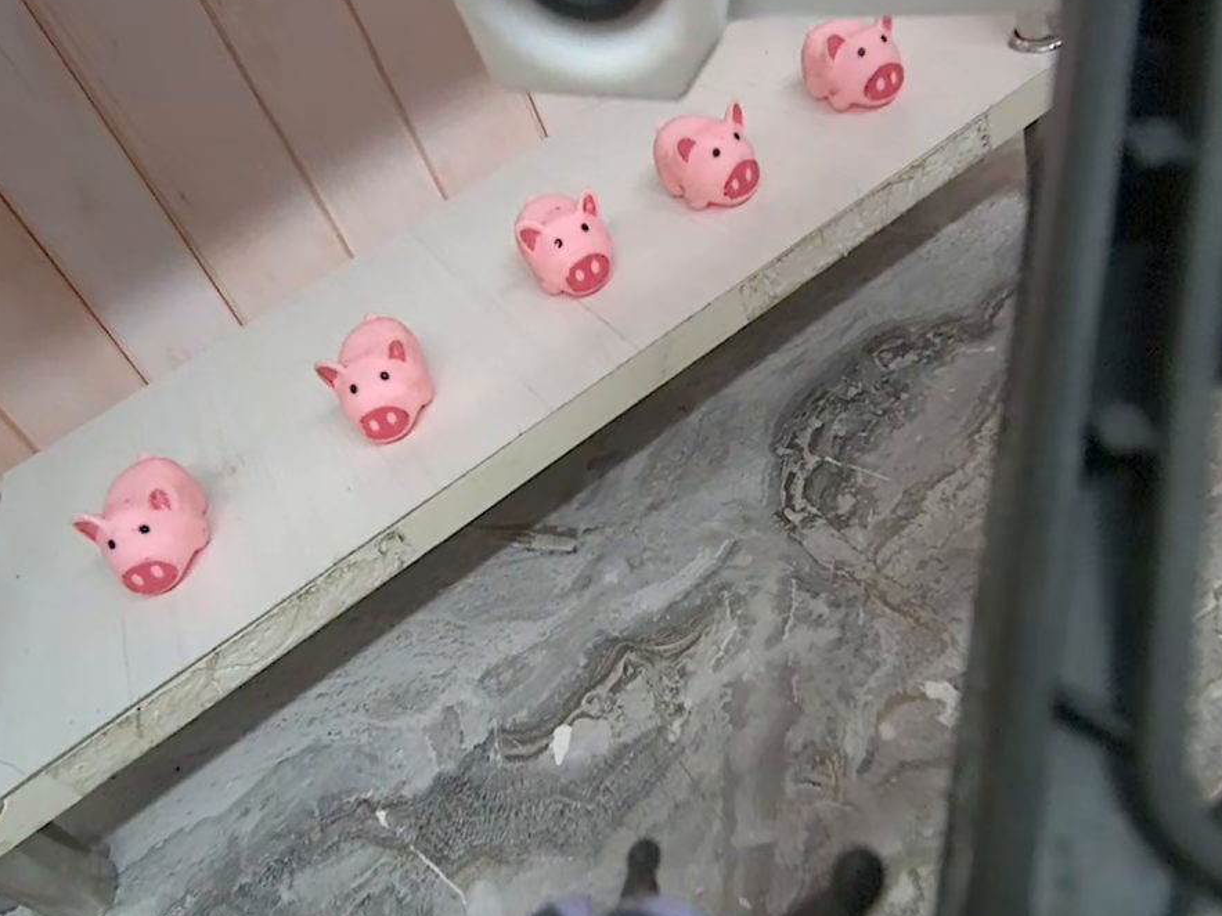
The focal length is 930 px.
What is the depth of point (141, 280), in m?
0.534
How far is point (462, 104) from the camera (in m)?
0.572
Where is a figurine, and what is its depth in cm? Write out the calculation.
Pixel: (381, 379)
Edge pixels: (347, 338), (418, 418)
Apparent span = √((418 - 347)² + (418 - 338)²) = 107 px
Actual span ≈ 3.6 cm
Distance = focal length × actual span / apparent span = 930 × 3.6 / 107 = 31.3 cm
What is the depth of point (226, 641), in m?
0.275
